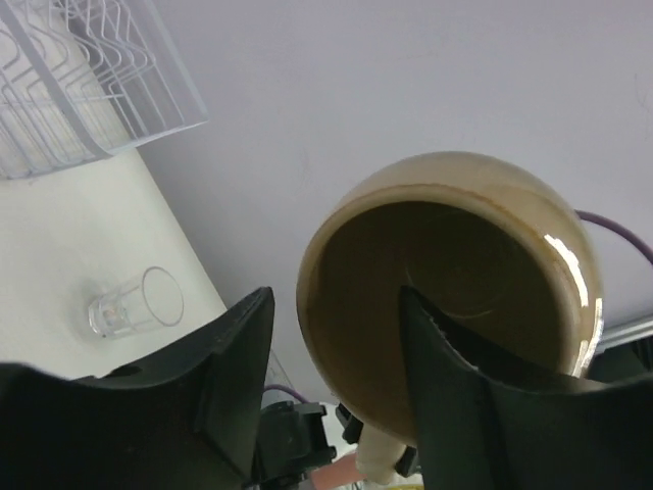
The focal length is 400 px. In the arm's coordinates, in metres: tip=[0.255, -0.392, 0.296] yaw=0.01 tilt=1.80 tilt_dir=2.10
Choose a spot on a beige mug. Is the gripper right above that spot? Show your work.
Beige mug: pixel (463, 227)
Where the gripper would land: (334, 296)
Offset right in the image ≈ 0.003 m
Offset up in the image ≈ 0.022 m
Image right, in the arm's axes = (cos(yaw), sin(yaw)) = (cos(0.01), sin(0.01)) = (1.000, 0.010)
Image up, in the arm's axes = (-sin(yaw), cos(yaw)) = (-0.010, 1.000)
Move = offset right × image right + offset up × image up = 0.003 × (1.000, 0.010) + 0.022 × (-0.010, 1.000) = (0.003, 0.022) m
Goal = tip + move = (0.255, -0.392) + (0.003, 0.022) = (0.258, -0.370) m
Length of the move = √(0.003² + 0.022²) = 0.022 m
Lined up (within 0.02 m)? 0.022 ≥ 0.02, so no
